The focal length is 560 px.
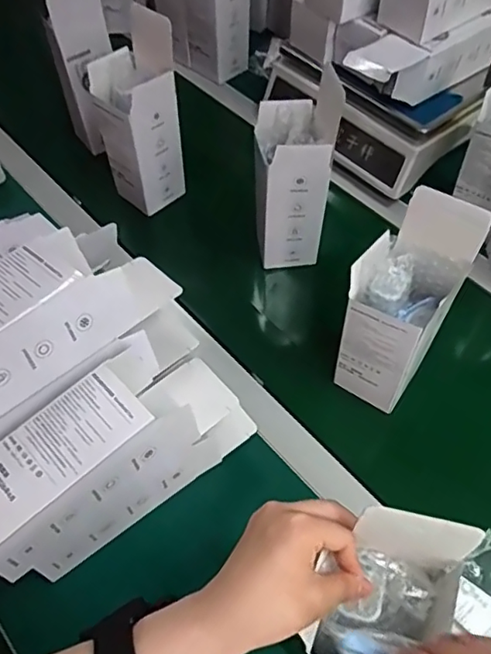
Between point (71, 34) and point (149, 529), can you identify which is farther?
point (71, 34)

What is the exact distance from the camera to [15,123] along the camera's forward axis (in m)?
1.472

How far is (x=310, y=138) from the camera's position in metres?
0.591

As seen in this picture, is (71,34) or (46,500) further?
(71,34)

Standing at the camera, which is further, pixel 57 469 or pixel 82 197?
pixel 82 197

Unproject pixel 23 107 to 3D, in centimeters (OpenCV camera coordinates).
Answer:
(-58.4, -57.8, 149.2)

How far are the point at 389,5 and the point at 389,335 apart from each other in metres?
0.438

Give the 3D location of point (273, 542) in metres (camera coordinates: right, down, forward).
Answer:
(0.017, 0.127, 0.331)

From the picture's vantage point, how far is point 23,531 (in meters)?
0.422

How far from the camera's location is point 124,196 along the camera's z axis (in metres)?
0.797

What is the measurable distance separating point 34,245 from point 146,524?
0.957ft

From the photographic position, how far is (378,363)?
0.565m

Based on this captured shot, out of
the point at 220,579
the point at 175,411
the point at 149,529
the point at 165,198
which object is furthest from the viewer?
the point at 165,198

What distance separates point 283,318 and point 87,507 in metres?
0.650

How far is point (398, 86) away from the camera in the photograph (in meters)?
0.705

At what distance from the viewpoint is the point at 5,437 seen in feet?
1.491

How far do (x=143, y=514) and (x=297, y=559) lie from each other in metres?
0.267

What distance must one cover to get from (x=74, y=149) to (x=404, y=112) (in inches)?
48.52

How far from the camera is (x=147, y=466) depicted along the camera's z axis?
0.494 metres

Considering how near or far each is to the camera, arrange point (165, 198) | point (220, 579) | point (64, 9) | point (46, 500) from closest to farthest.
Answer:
point (220, 579), point (46, 500), point (64, 9), point (165, 198)

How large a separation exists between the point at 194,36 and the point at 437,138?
1.450 feet

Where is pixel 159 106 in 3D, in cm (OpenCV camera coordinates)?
(-10.3, -26.6, 68.3)

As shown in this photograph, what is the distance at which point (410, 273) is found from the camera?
0.520m
